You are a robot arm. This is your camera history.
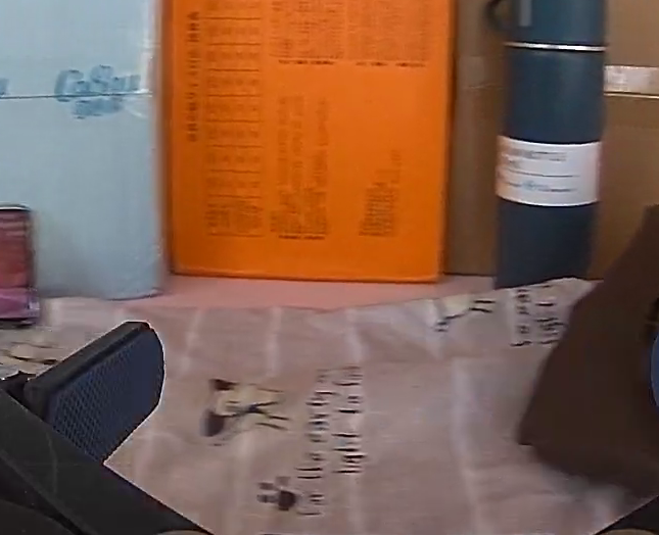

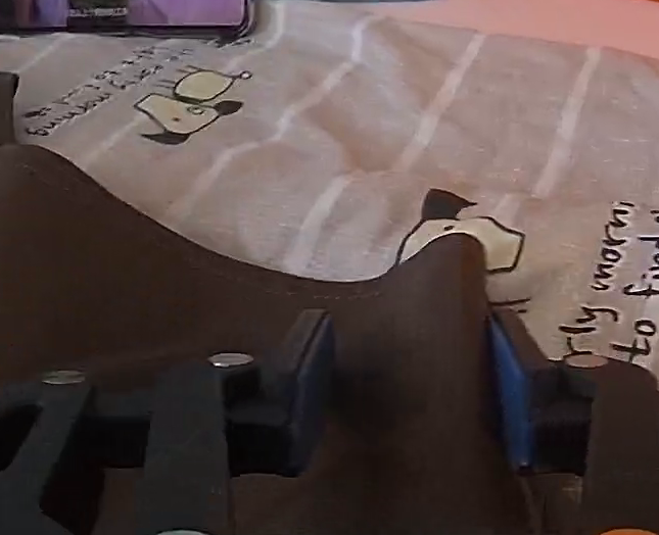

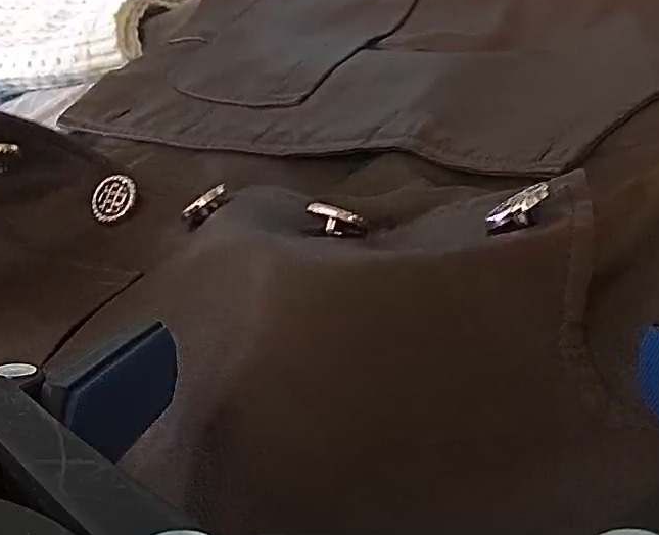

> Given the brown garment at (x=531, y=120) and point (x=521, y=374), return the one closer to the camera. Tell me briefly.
point (x=521, y=374)
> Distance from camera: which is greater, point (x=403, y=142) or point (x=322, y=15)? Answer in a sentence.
Point (x=322, y=15) is deeper.
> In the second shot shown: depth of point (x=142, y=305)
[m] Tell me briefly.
Roughly 0.159 m.
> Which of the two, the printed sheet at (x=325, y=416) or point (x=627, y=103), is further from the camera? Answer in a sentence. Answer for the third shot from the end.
My answer is point (x=627, y=103).
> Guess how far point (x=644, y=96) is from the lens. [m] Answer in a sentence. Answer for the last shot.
The depth is 0.258 m.
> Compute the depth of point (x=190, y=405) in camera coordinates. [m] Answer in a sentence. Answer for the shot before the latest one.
That's 0.085 m.
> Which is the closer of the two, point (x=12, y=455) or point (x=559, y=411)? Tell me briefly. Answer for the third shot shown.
Point (x=12, y=455).
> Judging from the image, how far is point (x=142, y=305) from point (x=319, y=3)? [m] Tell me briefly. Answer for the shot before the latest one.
Estimated: 0.201 m.
